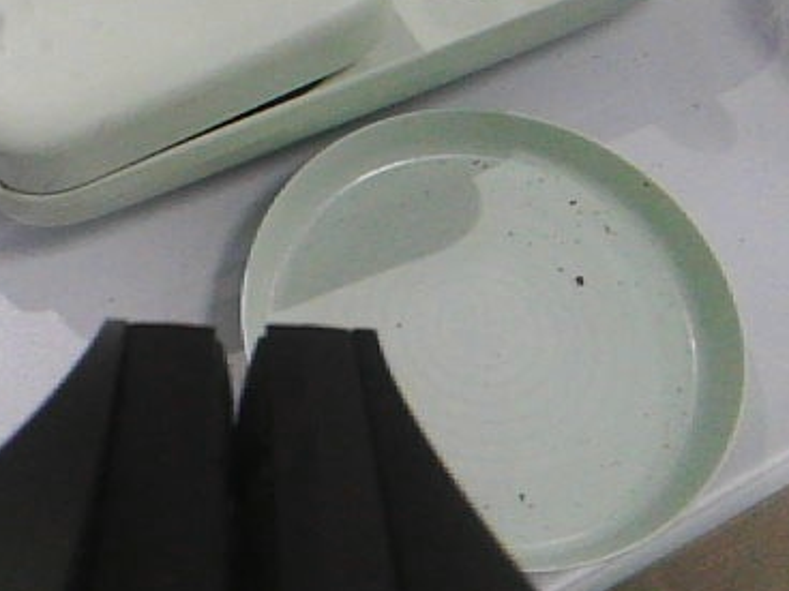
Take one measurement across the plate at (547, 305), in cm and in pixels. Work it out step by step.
Real size: about 18.3 cm
Edges: (317, 157), (711, 474)
Apparent size = sqrt((711 - 317)^2 + (474 - 157)^2) = 506 px
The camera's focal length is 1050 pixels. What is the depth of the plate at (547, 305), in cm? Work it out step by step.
Distance = focal length * real size / apparent size = 1050 * 18.3 / 506 = 38.0 cm
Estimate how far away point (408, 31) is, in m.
0.42
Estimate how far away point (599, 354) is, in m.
0.40
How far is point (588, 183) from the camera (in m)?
0.44
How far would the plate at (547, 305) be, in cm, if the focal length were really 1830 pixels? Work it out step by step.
Distance = focal length * real size / apparent size = 1830 * 18.3 / 506 = 66.2 cm
